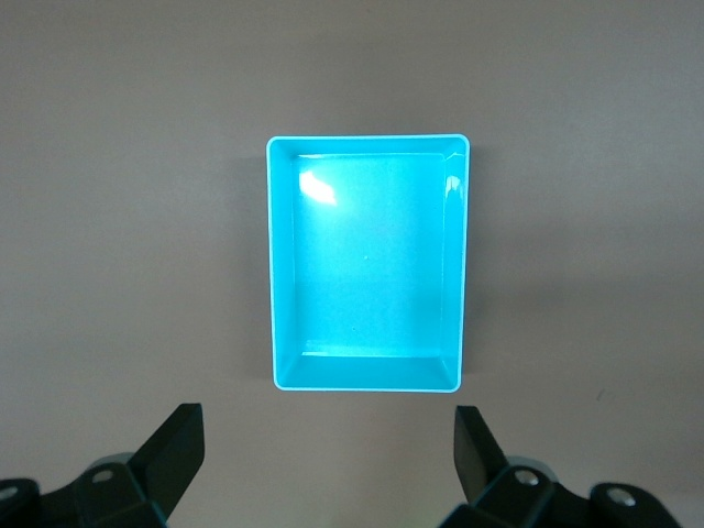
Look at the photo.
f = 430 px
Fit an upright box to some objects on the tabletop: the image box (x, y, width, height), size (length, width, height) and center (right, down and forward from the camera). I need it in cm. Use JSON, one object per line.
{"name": "blue plastic tray", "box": [267, 135, 203, 257], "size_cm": [32.5, 24.5, 8.6], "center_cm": [2.1, -0.1, 58.4]}

